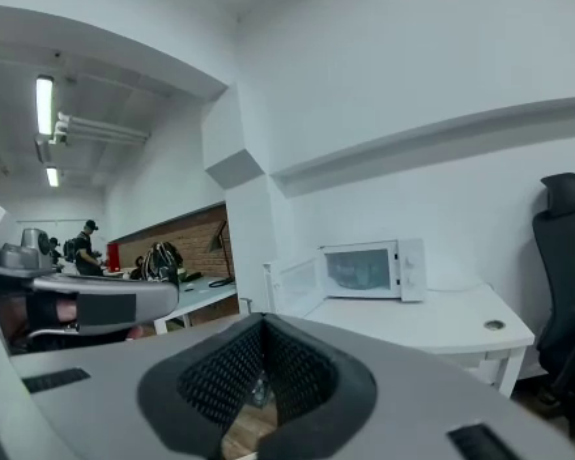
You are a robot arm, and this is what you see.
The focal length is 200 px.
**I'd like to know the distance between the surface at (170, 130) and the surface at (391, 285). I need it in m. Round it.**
2.61m

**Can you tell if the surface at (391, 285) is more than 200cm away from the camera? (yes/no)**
no

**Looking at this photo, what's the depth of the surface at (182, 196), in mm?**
1840mm

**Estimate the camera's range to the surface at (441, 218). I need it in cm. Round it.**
86cm

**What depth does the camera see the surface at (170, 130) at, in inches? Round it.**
77in

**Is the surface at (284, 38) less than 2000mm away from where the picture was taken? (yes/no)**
yes

